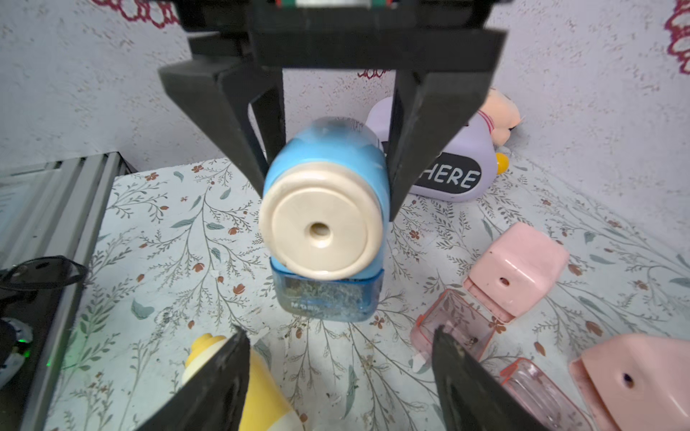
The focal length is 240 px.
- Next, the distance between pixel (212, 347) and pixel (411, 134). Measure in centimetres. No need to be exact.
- 16 cm
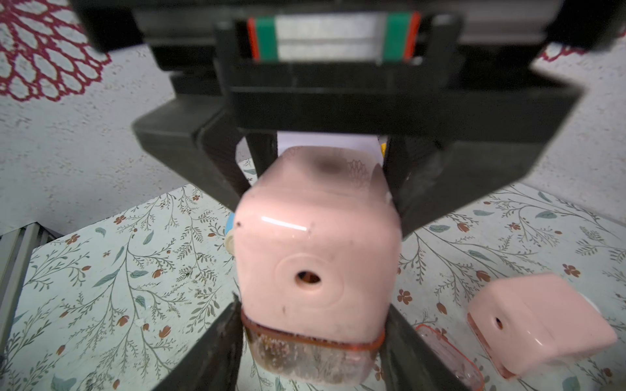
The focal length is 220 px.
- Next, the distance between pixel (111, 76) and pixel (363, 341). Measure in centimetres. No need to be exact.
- 50 cm
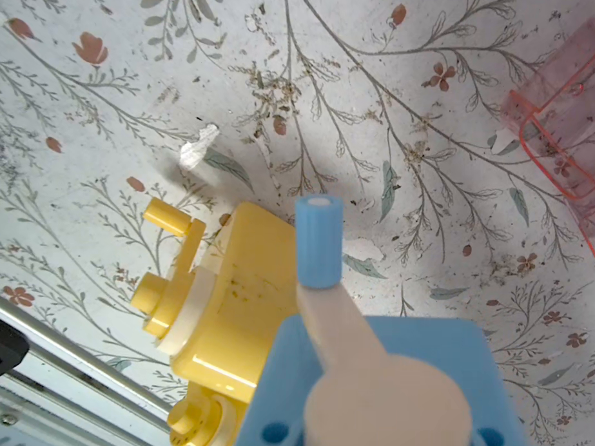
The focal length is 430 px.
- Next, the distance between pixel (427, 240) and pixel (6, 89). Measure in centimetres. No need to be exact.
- 21 cm
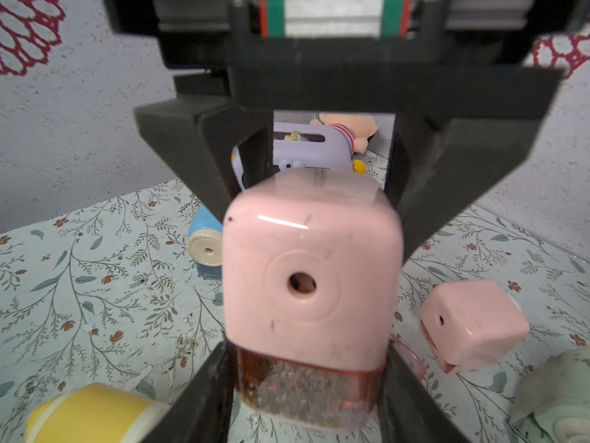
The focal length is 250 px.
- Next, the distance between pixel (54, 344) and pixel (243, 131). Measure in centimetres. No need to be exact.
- 32 cm
